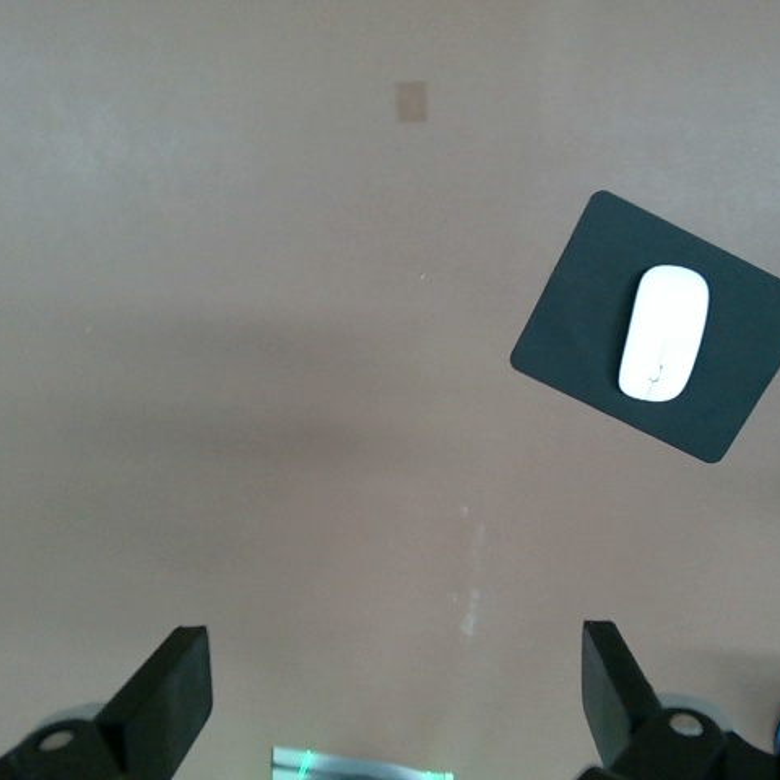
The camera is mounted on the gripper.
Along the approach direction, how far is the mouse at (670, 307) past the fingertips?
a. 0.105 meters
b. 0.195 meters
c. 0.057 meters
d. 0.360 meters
d
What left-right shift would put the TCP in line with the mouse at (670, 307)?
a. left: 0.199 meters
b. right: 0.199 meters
b
